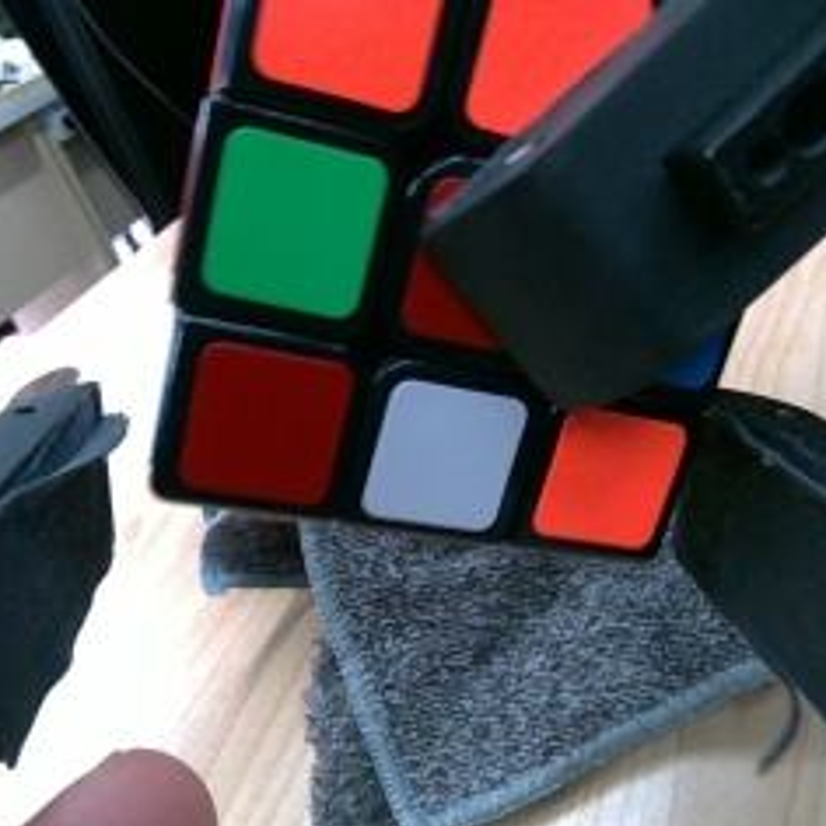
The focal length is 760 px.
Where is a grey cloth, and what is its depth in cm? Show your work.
Pixel: (512, 659)
Edges: (316, 679), (764, 679)
Size in pixels = 764 - 316 = 448 px
Actual size: about 10.7 cm
Depth = focal length * actual size / size in pixels = 760 * 10.7 / 448 = 18.2 cm
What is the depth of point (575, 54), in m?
0.090
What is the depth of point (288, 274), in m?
0.096
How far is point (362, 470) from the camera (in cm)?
10.4
